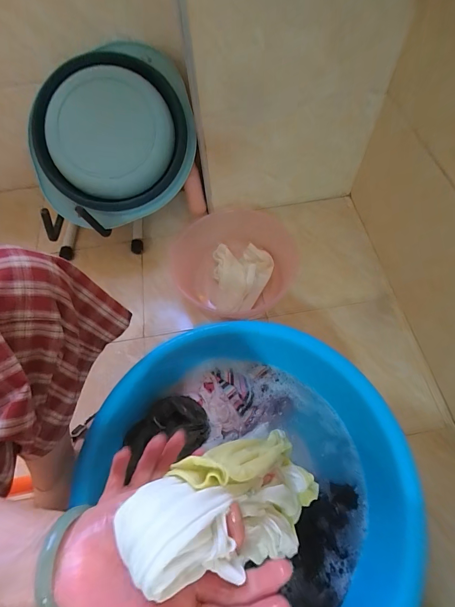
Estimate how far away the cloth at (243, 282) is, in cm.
80.4
